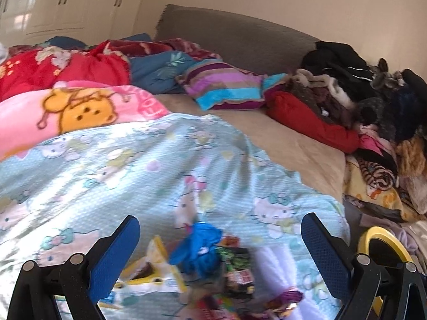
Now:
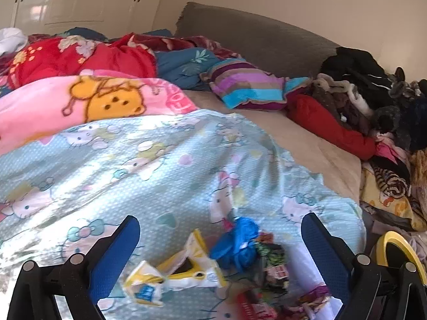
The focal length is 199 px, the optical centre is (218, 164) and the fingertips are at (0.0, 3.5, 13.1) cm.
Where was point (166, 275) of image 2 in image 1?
[125, 280]
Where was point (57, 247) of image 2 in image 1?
[33, 255]
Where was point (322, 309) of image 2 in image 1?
[290, 316]
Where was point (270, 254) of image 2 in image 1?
[235, 258]
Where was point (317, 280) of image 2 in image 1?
[285, 284]
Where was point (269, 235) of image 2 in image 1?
[234, 239]
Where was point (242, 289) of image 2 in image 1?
[204, 294]
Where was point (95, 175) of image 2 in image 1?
[67, 186]
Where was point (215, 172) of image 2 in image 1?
[181, 177]
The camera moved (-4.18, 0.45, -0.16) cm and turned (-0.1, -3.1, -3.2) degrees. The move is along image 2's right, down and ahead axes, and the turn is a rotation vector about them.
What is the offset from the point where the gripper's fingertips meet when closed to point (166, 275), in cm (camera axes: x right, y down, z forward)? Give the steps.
In image 1: (125, 280)
Lens distortion: too large to triangulate
Depth by eye ~ 17.3 cm
Right of the camera ~ -5.2 cm
Down from the camera ~ 11.2 cm
Offset = (right, down, depth) - fingertips = (-5.2, 11.2, 17.3) - (0.0, 3.5, 13.1) = (-5.2, 7.7, 4.2) cm
If I closed now, would that point be between the fingertips? no
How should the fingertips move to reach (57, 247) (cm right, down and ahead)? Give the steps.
In image 1: (33, 255)
Lens distortion: too large to triangulate
Depth by eye ~ 15.9 cm
Right of the camera ~ -18.6 cm
Down from the camera ~ 9.7 cm
Offset = (right, down, depth) - fingertips = (-18.6, 9.7, 15.9) - (0.0, 3.5, 13.1) = (-18.6, 6.2, 2.8) cm
If I closed now, would that point be between the fingertips? no
